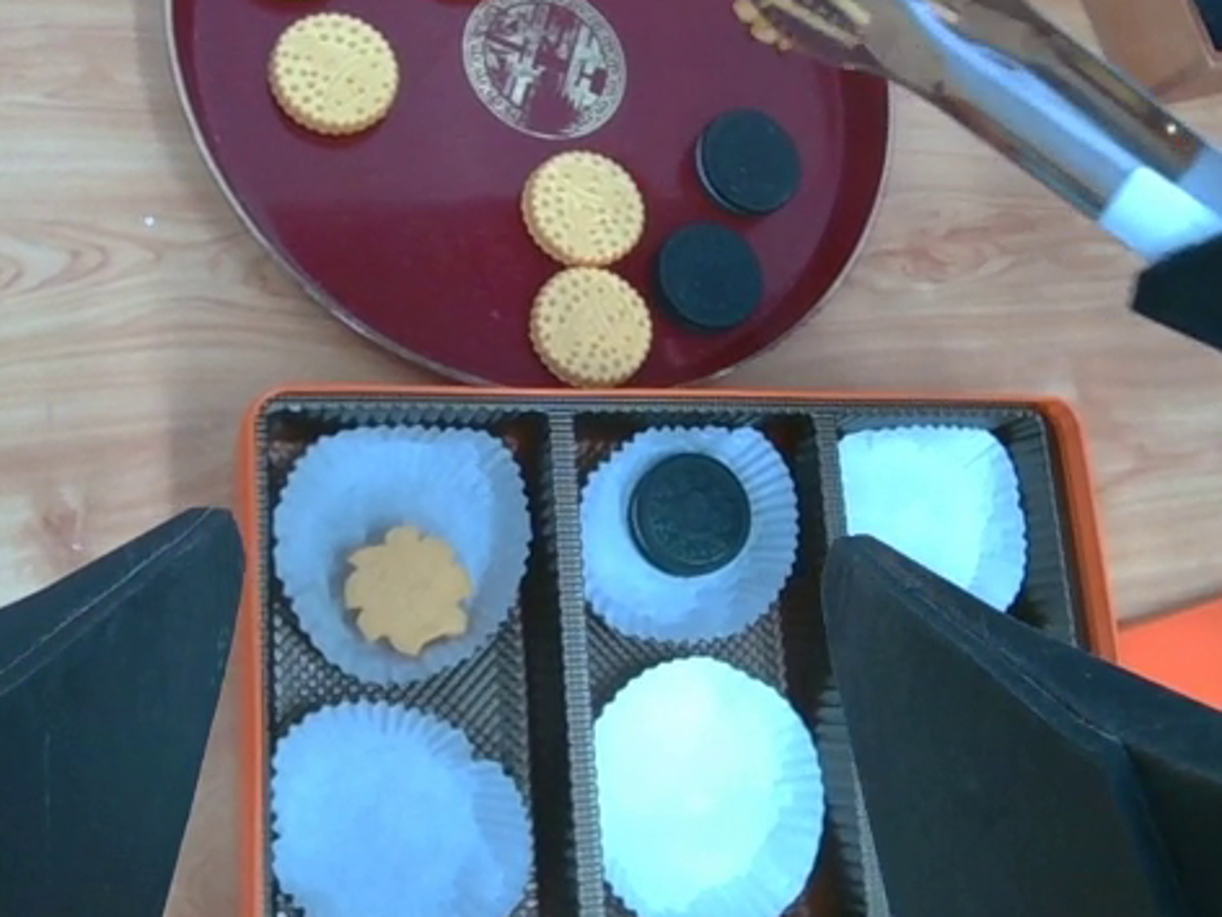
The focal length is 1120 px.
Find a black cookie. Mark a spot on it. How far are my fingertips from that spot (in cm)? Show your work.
Where the fingertips would meet: at (526, 547), depth ≈ 14.9 cm
Black cookie: at (692, 501), depth ≈ 42.5 cm
Ahead = object depth - fingertip depth = 42.5 - 14.9 = 27.6 cm
Right of the fingertips ≈ 6.1 cm
Down from the fingertips ≈ 1.7 cm
Straight-line distance = √(ahead² + right² + down²) = √(27.6² + 6.1² + 1.7²) = 28.3 cm
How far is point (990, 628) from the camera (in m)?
0.106
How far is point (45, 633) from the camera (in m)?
0.098
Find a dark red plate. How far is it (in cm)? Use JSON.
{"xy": [599, 53], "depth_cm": 47.1}
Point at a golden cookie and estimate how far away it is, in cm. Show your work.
Position in the image: (332, 60)
Edges: (270, 75), (397, 75)
Size in pixels = 397 - 270 = 127 px
Actual size ≈ 4.8 cm
Distance = focal length · actual size / size in pixels = 1120 · 4.8 / 127 = 42.3 cm
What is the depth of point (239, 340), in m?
0.405
